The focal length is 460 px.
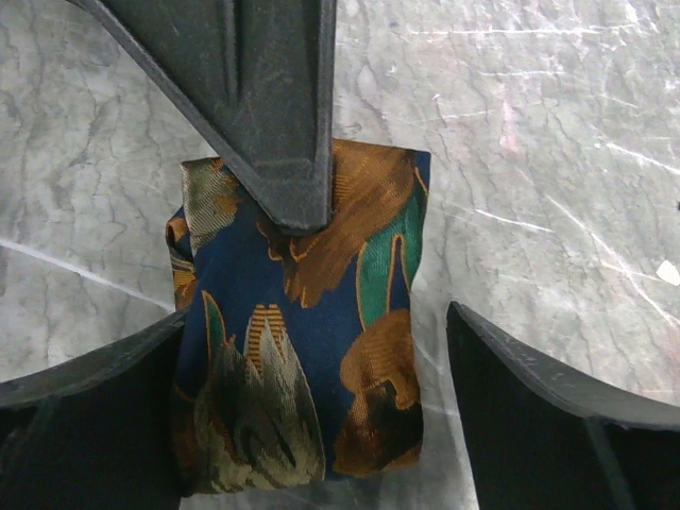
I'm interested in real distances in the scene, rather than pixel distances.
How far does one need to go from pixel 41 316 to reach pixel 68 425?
101mm

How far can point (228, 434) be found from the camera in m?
0.101

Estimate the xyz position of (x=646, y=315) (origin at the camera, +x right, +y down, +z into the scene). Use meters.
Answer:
(0.116, 0.023, 0.169)

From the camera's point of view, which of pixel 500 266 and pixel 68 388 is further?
pixel 500 266

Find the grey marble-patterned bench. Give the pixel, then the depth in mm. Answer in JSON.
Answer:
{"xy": [594, 159], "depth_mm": 188}

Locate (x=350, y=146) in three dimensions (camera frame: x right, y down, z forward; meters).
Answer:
(0.003, -0.028, 0.120)

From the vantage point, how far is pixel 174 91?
109 mm

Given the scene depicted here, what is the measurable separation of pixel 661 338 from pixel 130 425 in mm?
179

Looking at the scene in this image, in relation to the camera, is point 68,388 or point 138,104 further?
point 138,104

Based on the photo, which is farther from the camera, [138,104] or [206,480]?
[138,104]

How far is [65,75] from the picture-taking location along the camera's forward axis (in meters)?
0.180

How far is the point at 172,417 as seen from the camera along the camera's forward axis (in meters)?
0.104

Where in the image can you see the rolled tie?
[307, 361]

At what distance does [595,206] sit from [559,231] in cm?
2.0

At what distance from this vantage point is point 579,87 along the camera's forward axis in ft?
0.651

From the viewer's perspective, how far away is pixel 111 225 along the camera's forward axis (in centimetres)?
16.4

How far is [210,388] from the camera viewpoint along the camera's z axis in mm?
103

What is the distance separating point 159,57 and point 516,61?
0.515 ft

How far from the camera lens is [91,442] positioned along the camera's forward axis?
7.6 centimetres
